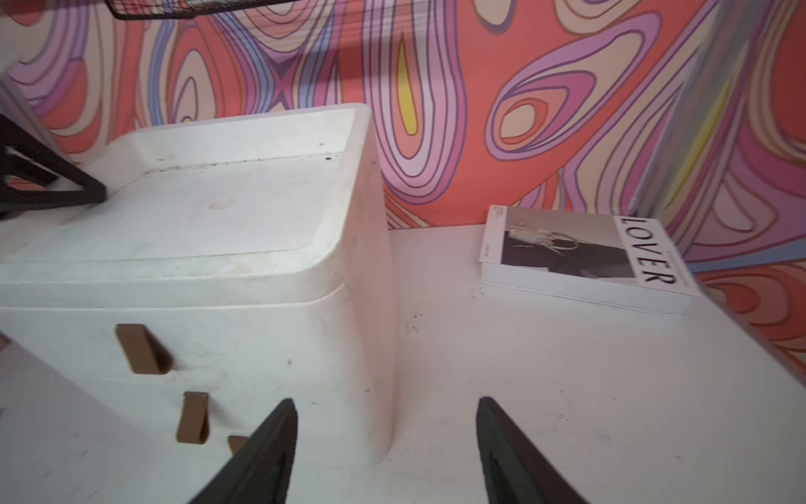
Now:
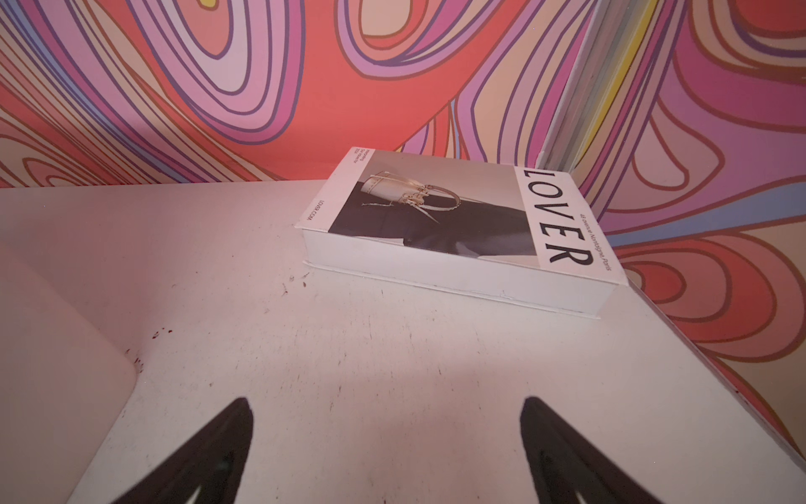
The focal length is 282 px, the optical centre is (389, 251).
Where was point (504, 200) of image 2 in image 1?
[609, 242]
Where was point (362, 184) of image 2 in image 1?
[507, 232]
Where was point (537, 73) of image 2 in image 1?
[628, 146]
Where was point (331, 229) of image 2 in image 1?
[502, 262]
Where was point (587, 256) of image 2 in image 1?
[672, 278]
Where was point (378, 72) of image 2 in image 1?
[508, 156]
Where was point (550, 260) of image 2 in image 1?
[646, 280]
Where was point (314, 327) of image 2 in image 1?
[497, 316]
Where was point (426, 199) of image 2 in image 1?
[554, 242]
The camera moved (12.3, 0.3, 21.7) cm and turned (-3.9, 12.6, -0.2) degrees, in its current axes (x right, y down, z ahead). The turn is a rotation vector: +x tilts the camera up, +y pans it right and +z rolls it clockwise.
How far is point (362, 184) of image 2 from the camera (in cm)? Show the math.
Match in image 1: (507, 232)
Lens distortion: small
With the camera's turn undone = (507, 232) rotated by (3.9, -12.6, 0.2) degrees = (440, 215)
Parallax in x = 440 − 362 = 78 px
Pixels from centre = 440 − 389 = 51 px
Depth = (focal length × move right − pixels from centre × move ahead) / parallax = (282 × 12.3 − 51 × 21.7) / 78 = (3468.6 − 1106.7) / 78 = 2361.9 / 78 = 30.3 cm
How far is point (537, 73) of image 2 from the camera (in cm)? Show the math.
Match in image 1: (628, 146)
Lens distortion: small, but non-square pixels can throw off triangulation
Depth ≈ 37.6 cm
